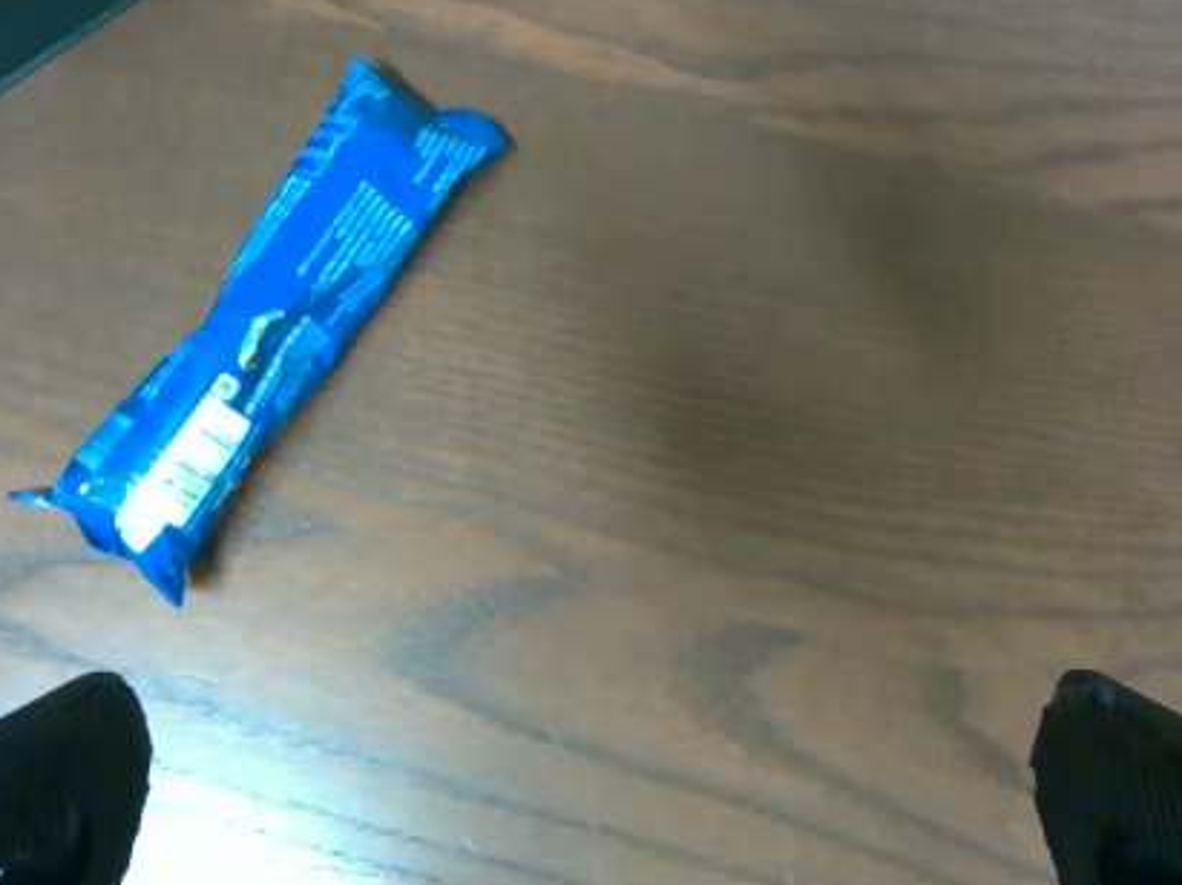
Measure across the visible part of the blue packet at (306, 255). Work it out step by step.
Actual span ≈ 16.7 cm
Edges: (98, 547), (419, 98)
Apparent span = √((419 - 98)² + (547 - 98)²) = 552 px
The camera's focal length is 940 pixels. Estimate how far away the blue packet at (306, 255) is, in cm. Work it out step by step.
Depth = focal length · actual span / apparent span = 940 · 16.7 / 552 = 28.4 cm
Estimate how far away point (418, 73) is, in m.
0.341
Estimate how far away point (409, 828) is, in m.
0.285
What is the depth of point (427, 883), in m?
0.282
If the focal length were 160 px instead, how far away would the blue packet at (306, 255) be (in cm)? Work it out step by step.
Depth = focal length · actual span / apparent span = 160 · 16.7 / 552 = 4.8 cm
